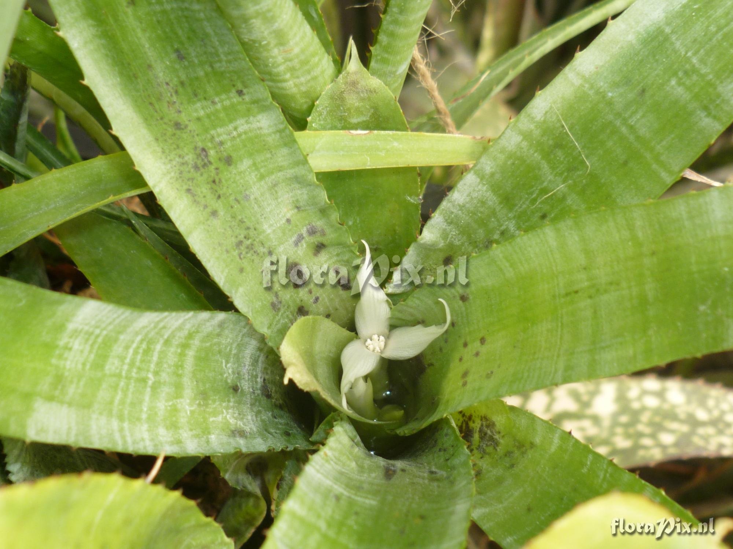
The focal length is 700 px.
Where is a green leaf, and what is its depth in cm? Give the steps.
Pixel: (124, 173)
Edge pixels: (0, 202), (483, 140)
Size in the image = √((483 − 0)² + (202 − 140)²) = 487 px
Real size ≈ 14.0 cm
Distance = focal length × real size ÷ size in the image = 700 × 14.0 ÷ 487 = 20.1 cm
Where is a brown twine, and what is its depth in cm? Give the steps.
Pixel: (432, 90)
Edge pixels: (412, 49), (452, 132)
Size in the image = √((452 − 412)² + (132 − 49)²) = 92 px
Real size ≈ 3.2 cm
Distance = focal length × real size ÷ size in the image = 700 × 3.2 ÷ 92 = 24.3 cm
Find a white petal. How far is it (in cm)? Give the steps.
Pixel: (371, 303)
Edge pixels: (363, 240), (374, 334)
Size in the image = √((374 − 363)² + (334 − 240)²) = 95 px
Real size ≈ 2.6 cm
Distance = focal length × real size ÷ size in the image = 700 × 2.6 ÷ 95 = 19.2 cm
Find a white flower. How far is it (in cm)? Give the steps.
Pixel: (377, 341)
Edge pixels: (358, 411), (367, 244)
Size in the image = √((367 − 358)² + (411 − 244)²) = 167 px
Real size ≈ 4.5 cm
Distance = focal length × real size ÷ size in the image = 700 × 4.5 ÷ 167 = 18.9 cm
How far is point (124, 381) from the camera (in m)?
0.17
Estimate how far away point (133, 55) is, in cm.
17.6
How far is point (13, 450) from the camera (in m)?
0.18
